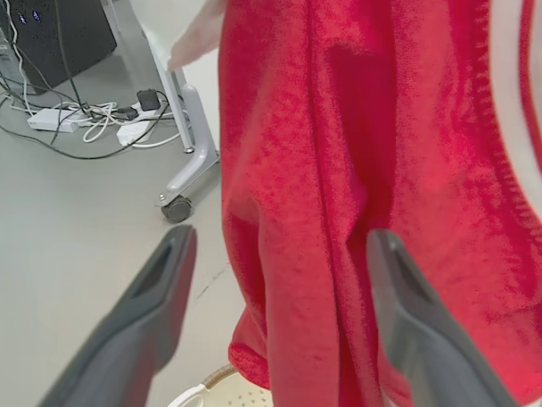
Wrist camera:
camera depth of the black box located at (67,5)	192 cm
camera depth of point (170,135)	132 cm
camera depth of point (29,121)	154 cm
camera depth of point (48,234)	102 cm
